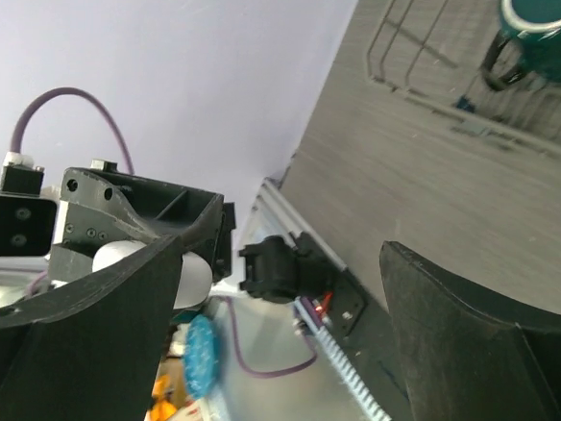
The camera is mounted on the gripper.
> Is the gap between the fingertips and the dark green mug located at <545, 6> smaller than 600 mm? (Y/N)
Y
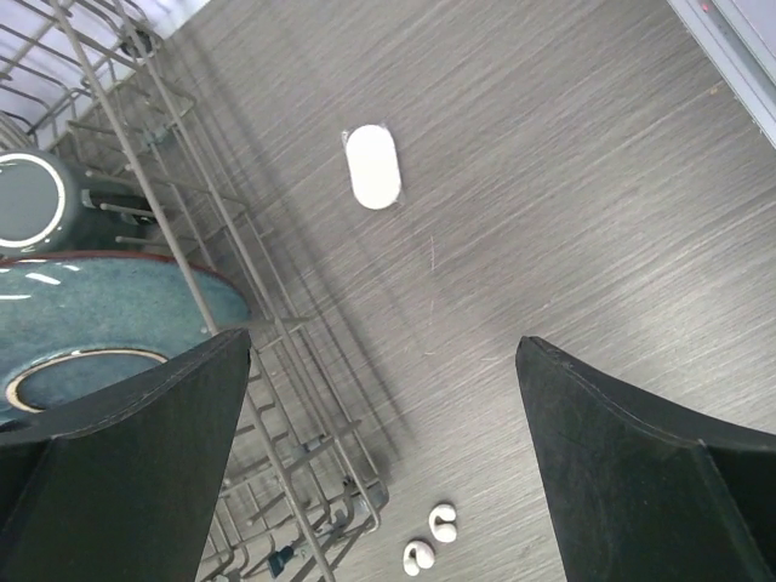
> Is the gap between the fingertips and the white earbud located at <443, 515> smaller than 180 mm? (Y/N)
N
